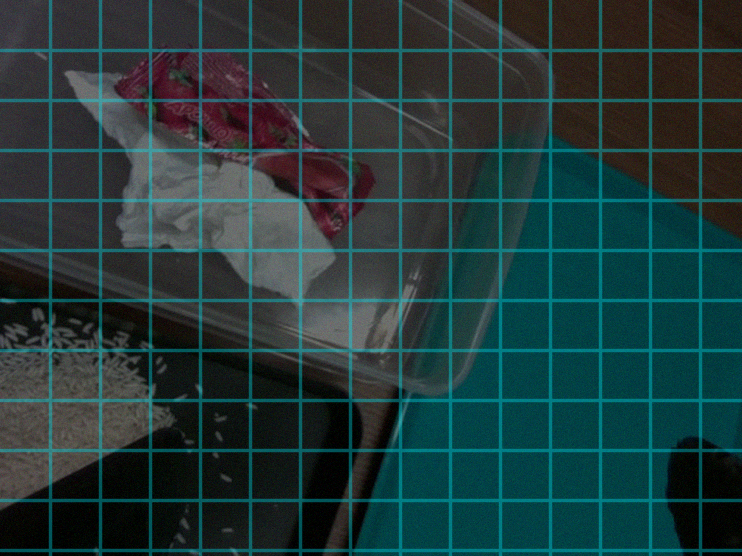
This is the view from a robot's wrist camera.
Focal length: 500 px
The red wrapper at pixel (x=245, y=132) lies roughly 0.224m from the fingertips.
